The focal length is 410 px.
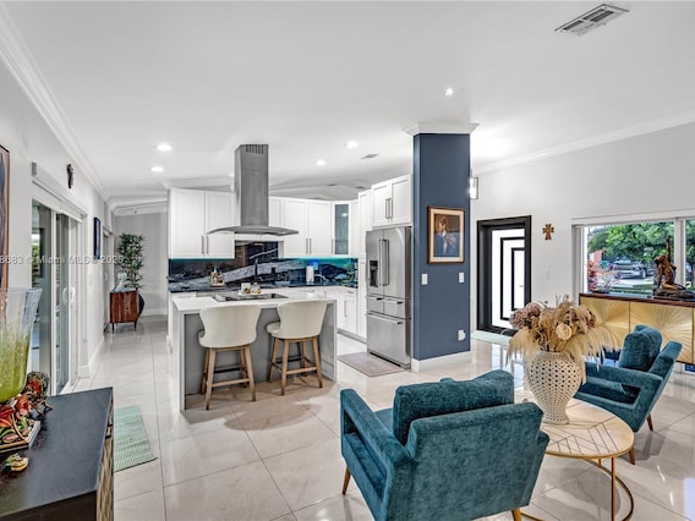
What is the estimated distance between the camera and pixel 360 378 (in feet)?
14.7

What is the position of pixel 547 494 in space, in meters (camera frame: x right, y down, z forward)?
(1.15, 1.35, 2.31)

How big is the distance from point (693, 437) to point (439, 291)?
2.56 m

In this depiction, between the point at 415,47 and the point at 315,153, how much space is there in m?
2.71

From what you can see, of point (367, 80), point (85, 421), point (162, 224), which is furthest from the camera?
point (162, 224)

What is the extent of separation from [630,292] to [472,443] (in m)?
4.41

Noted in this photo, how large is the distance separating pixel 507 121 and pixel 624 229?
211 cm

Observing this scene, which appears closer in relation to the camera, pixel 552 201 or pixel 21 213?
pixel 21 213

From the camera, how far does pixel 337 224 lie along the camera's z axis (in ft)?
24.5

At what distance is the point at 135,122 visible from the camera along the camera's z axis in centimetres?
385

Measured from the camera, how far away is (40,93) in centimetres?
290

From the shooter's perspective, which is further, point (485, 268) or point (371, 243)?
point (485, 268)

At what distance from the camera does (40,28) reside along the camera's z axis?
2.27 meters

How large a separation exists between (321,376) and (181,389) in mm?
1327

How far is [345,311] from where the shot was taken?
684 cm

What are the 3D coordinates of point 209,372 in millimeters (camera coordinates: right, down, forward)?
(-1229, 1002, 3672)

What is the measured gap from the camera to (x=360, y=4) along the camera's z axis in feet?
7.18

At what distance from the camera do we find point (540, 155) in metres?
5.58

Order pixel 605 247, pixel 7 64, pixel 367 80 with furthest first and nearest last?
pixel 605 247
pixel 367 80
pixel 7 64

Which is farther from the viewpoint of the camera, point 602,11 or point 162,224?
point 162,224

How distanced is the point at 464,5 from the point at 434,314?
3309mm

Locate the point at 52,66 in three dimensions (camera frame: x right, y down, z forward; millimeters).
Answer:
(-1909, -1254, 2683)

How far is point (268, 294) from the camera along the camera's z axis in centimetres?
543
